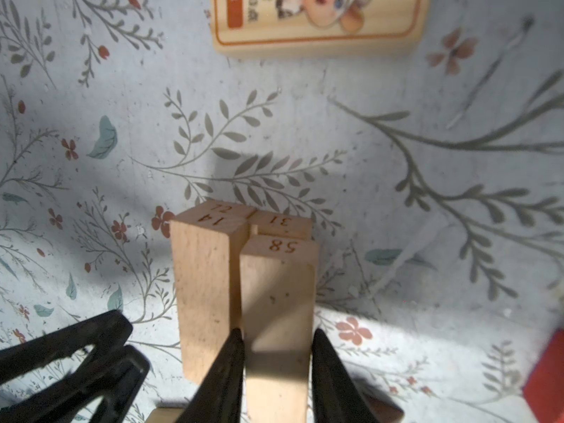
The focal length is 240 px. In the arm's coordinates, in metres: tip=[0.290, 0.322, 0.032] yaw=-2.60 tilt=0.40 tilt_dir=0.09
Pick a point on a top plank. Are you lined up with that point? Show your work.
Top plank: at (277, 293)
Going straight down, the gripper lands at: (275, 342)
Error right in the picture ≈ 0.005 m
Error up in the picture ≈ 0.028 m
Picture right, in the arm's axes = (cos(yaw), sin(yaw)) = (cos(-2.60), sin(-2.60)) = (-0.857, -0.516)
Picture up, in the arm's axes = (-sin(yaw), cos(yaw)) = (0.516, -0.857)
Move = error right · picture right + error up · picture up = 0.005 · (-0.857, -0.516) + 0.028 · (0.516, -0.857) = (0.010, -0.027) m
Goal = tip + move = (0.290, 0.322) + (0.010, -0.027) = (0.300, 0.295) m
Length of the move = √(0.010² + (-0.027)²) = 0.029 m
Lined up (within 0.02 m)? 0.029 ≥ 0.02, so no
